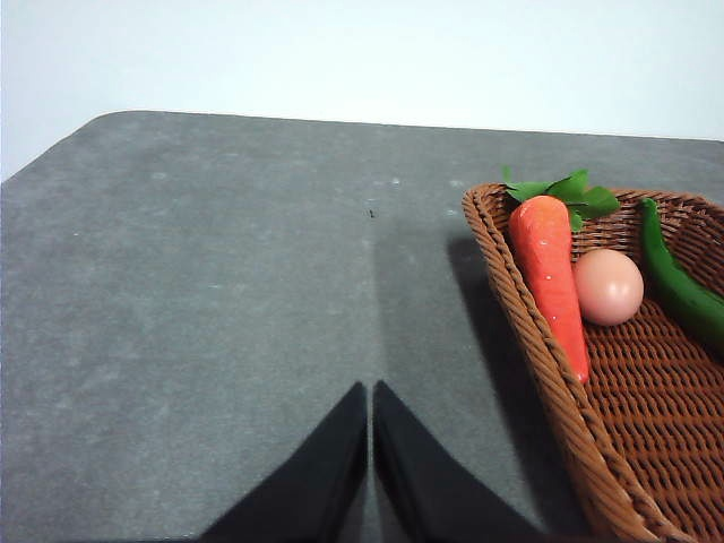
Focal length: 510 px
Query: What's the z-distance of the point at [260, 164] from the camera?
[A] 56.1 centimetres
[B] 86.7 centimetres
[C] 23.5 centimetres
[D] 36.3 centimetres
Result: [A] 56.1 centimetres
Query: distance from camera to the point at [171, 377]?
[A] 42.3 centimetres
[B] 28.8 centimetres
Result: [B] 28.8 centimetres
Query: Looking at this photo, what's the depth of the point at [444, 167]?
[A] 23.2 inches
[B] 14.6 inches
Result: [A] 23.2 inches
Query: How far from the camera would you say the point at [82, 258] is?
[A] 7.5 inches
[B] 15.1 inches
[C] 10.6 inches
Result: [B] 15.1 inches
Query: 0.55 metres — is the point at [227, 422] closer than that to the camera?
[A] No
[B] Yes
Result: [B] Yes
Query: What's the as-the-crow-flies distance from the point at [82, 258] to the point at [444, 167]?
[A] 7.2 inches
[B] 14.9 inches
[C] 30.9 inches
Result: [B] 14.9 inches
